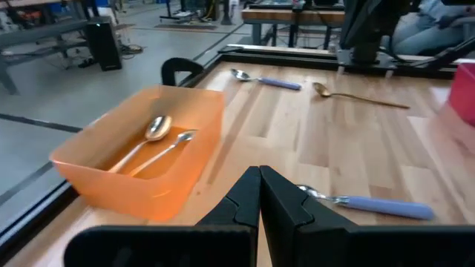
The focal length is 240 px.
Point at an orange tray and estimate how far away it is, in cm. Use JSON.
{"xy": [147, 196], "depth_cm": 21.4}
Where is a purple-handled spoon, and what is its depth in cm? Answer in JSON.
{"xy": [411, 210], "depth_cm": 24.3}
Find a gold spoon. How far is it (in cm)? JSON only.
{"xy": [320, 88], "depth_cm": 48.2}
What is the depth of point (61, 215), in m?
0.25
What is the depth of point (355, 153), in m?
0.33
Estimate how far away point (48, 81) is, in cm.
285.9
